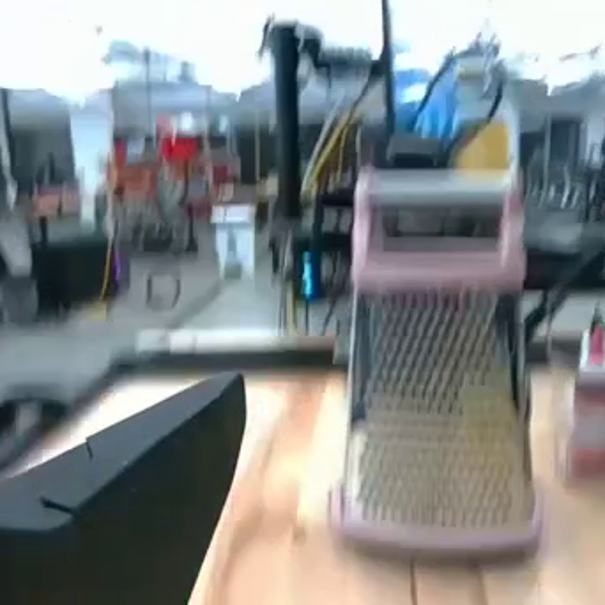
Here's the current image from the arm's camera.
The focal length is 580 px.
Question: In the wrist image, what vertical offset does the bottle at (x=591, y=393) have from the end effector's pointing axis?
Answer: Down: 188 millimetres

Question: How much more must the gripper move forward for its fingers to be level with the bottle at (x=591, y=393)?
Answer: 326 millimetres

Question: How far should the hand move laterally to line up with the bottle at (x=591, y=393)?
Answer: Right: 160 millimetres

